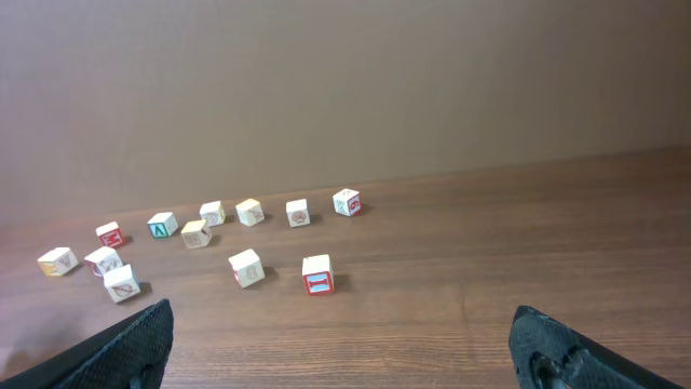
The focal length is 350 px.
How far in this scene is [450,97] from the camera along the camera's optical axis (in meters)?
0.565

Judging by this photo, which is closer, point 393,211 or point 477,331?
point 477,331

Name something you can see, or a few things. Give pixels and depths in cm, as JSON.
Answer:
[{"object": "red-marked cube", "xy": [319, 275], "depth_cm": 37.5}]

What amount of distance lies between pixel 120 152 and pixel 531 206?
0.696m

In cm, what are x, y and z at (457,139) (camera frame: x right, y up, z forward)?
(19.6, 9.1, 59.5)

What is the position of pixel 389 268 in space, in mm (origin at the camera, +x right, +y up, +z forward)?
(55, -87, 406)

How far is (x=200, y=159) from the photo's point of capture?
2.098ft

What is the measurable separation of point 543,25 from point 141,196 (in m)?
0.753

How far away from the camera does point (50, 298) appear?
46.1 centimetres

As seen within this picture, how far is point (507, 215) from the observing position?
0.465 m

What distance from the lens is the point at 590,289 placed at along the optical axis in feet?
1.080

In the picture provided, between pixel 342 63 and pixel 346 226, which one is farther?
pixel 342 63

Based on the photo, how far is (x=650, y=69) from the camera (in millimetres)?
528

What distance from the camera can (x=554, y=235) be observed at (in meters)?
0.411

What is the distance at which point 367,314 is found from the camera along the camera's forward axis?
34.7 centimetres

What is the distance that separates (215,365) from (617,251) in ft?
1.386

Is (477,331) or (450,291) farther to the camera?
(450,291)

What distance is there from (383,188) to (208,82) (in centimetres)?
34.1
